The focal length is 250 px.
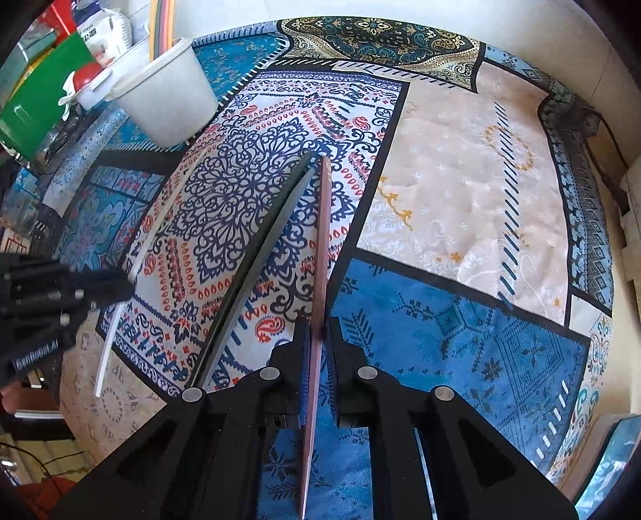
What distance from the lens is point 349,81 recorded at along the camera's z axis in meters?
0.20

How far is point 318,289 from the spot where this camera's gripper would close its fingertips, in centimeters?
2.3

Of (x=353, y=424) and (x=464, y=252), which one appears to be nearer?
(x=353, y=424)

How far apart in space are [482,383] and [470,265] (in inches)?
2.78

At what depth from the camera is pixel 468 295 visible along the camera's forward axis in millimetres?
122

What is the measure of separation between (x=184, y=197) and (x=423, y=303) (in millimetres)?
188

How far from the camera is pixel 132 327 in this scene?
14.7cm

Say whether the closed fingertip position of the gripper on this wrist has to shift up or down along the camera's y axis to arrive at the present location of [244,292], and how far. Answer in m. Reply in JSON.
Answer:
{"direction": "up", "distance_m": 0.020}

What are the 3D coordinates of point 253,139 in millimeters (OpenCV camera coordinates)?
(-49, -104, 182)

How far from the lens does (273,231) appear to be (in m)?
0.15

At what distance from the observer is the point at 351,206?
0.492 feet

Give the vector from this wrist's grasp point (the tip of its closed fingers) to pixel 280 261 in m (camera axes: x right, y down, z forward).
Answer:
(-0.020, -0.038, 0.016)

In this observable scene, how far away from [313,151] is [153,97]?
0.498 feet

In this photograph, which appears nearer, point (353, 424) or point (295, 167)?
point (353, 424)

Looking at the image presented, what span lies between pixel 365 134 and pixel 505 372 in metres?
0.19

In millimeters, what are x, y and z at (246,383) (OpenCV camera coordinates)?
(-22, 39, 72)

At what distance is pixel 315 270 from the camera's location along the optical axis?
0.14 metres

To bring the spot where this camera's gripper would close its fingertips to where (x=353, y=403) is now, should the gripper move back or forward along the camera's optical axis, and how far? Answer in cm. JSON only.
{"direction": "back", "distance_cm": 6.2}

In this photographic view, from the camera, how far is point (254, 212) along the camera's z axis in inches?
6.29

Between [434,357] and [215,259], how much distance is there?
0.14m

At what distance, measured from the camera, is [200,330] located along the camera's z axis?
13.9 cm

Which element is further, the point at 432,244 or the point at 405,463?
the point at 432,244

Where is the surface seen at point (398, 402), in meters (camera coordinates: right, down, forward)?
(0.025, 0.041, 0.061)

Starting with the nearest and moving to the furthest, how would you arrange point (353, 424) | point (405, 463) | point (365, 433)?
point (405, 463) < point (353, 424) < point (365, 433)

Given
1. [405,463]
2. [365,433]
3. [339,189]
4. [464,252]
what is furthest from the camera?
[339,189]

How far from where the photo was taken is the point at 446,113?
0.554ft

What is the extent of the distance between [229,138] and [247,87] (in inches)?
3.67
